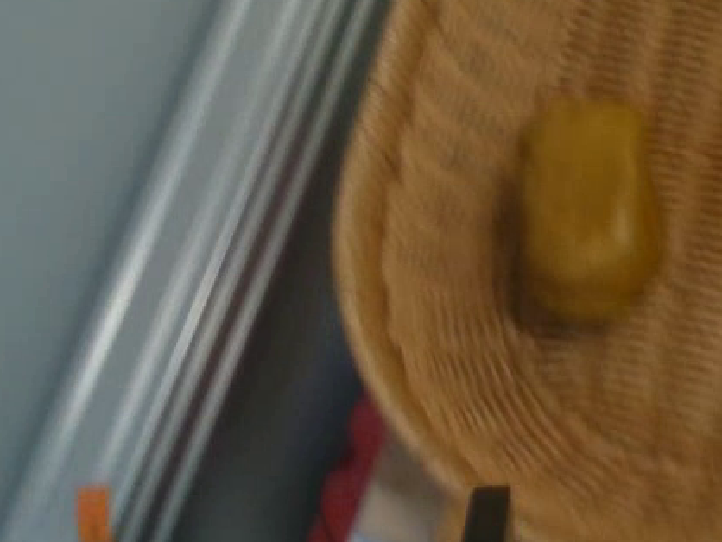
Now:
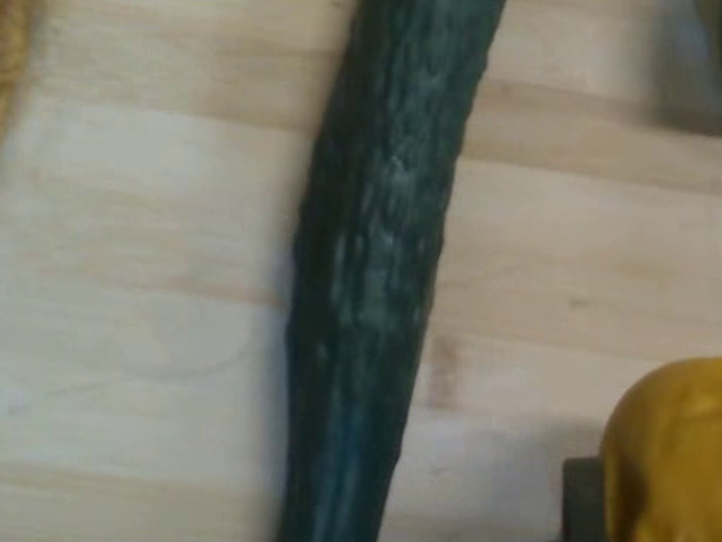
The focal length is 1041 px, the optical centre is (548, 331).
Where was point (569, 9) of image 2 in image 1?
out of view
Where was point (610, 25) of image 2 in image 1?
out of view
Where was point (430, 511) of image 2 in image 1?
out of view
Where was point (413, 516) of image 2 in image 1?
out of view
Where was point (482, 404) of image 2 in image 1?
out of view
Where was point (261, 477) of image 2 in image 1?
out of view
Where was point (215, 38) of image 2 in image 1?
out of view
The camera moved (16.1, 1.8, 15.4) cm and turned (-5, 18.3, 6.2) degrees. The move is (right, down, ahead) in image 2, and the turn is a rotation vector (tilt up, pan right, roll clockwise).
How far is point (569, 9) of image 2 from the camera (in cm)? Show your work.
In image 1: out of view, so can't triangulate
Depth by eye ≈ 29.3 cm
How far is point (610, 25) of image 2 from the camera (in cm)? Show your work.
In image 1: out of view, so can't triangulate
Depth by eye ≈ 29.3 cm
